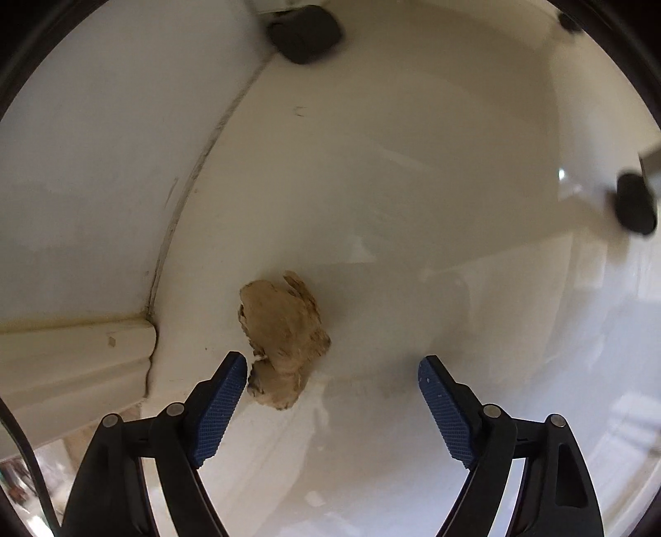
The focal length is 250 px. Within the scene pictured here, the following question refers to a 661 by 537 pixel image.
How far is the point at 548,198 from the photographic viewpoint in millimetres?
93

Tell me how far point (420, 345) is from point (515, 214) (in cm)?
7.6

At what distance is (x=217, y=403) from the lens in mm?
81

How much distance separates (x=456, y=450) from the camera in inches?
2.55

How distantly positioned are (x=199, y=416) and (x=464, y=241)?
121 millimetres

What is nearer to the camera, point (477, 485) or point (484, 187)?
point (477, 485)

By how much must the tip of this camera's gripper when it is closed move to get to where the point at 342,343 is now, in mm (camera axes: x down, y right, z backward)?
(-7, 7, 13)

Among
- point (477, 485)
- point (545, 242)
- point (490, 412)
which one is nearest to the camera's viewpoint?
point (477, 485)

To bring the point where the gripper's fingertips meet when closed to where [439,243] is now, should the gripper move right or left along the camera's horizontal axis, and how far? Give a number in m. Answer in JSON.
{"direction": "right", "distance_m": 0.049}

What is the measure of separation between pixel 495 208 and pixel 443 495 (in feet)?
0.490

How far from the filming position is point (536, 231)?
0.311 feet

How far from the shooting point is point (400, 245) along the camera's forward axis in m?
0.113

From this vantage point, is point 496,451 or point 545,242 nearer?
point 496,451

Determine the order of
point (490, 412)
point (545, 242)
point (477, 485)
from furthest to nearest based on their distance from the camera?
point (545, 242)
point (490, 412)
point (477, 485)

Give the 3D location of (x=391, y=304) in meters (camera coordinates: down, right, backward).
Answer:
(0.010, 0.028, -0.113)

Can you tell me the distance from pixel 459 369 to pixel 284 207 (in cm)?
11.2

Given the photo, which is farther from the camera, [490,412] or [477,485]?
[490,412]

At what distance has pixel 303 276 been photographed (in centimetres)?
12.4

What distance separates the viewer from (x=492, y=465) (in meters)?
0.043

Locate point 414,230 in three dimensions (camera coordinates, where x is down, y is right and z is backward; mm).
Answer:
(-22, 39, -111)

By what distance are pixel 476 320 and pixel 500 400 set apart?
0.042 m

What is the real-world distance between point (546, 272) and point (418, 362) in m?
0.075

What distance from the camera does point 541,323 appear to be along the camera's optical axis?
0.093 metres

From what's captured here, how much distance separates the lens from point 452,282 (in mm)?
106

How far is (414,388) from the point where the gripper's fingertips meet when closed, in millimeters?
48

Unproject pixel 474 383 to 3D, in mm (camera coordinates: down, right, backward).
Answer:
(46, 67, -100)
